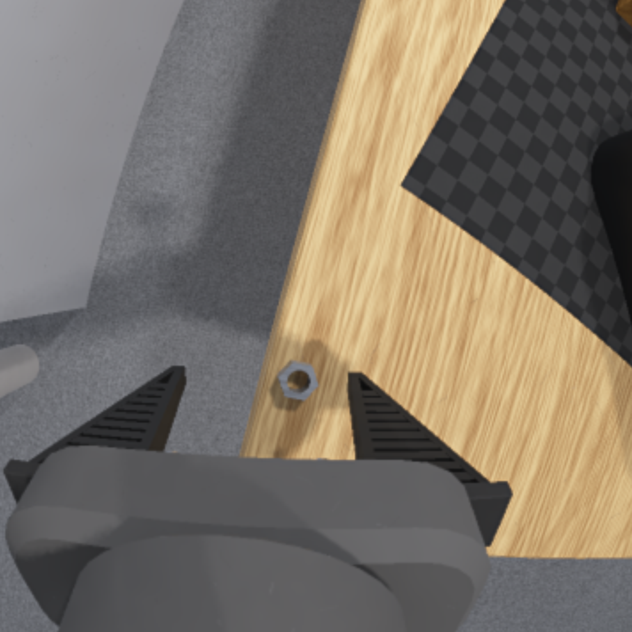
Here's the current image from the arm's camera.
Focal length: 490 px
[request] How far left or right, up or down, and forward or back must the fingertips move to reach the nut? Roughly is fine. Answer in a sentence.
[reply] The displacement from the fingertips to the nut in the end-effector frame is 0.02 meters right, 0.03 meters down and 0.04 meters forward.
[request] From the wrist camera view, how far is the spot at pixel [560, 224] from the fingertips? Roughly is fine. Answer in a sentence.
[reply] From the fingertips, the distance to the spot at pixel [560, 224] comes to 0.18 meters.
